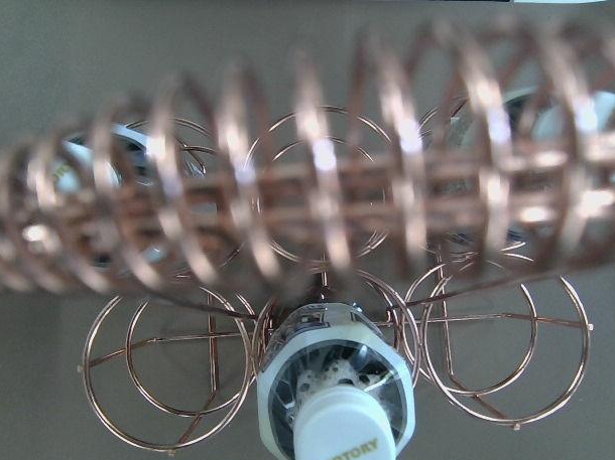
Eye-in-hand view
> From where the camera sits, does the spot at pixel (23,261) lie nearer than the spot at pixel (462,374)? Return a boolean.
True
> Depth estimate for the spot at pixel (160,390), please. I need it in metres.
0.353
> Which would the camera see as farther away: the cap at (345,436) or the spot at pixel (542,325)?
spot at pixel (542,325)
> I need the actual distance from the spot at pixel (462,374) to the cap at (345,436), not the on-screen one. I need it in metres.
0.248
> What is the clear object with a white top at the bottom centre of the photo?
A bottle
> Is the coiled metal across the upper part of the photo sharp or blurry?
Blurry
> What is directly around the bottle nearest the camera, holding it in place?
A metal wire ring
